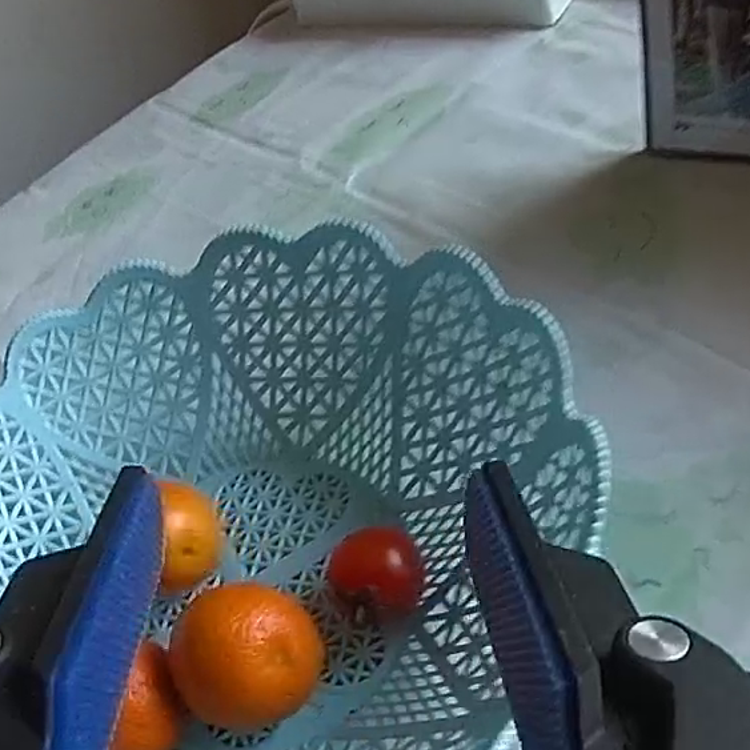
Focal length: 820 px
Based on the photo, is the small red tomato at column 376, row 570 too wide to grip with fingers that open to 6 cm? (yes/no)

no

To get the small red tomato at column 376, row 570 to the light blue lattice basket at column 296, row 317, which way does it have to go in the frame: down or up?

up

